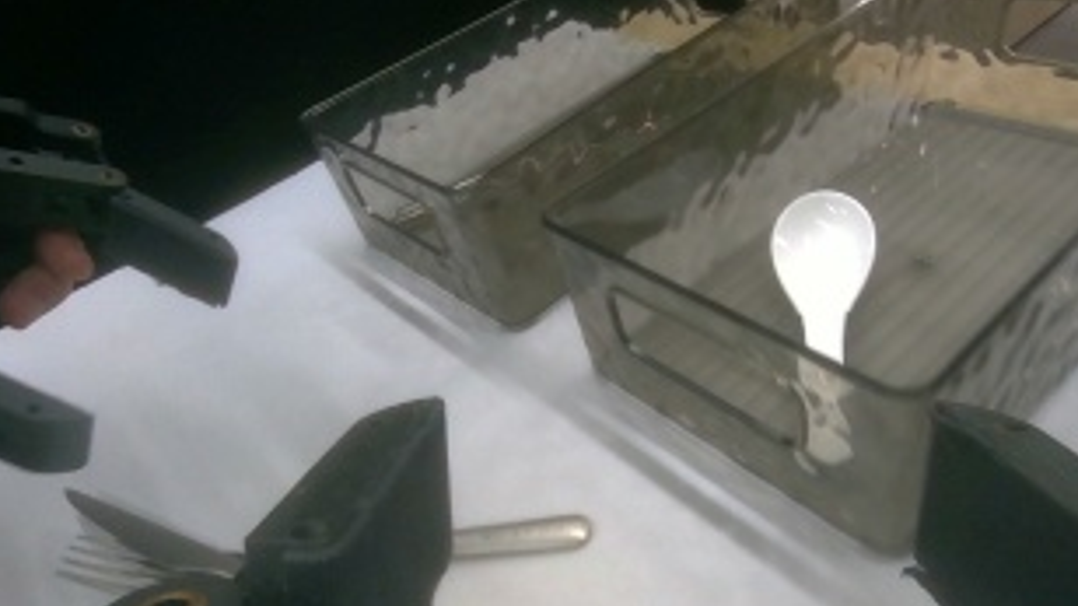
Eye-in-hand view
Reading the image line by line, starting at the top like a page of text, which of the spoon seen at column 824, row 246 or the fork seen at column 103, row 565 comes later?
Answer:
The fork.
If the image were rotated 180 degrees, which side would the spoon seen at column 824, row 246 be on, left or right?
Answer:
Left.
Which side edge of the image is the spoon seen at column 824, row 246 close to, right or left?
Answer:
Right.
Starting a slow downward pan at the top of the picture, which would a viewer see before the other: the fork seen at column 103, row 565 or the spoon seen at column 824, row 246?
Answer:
The spoon.
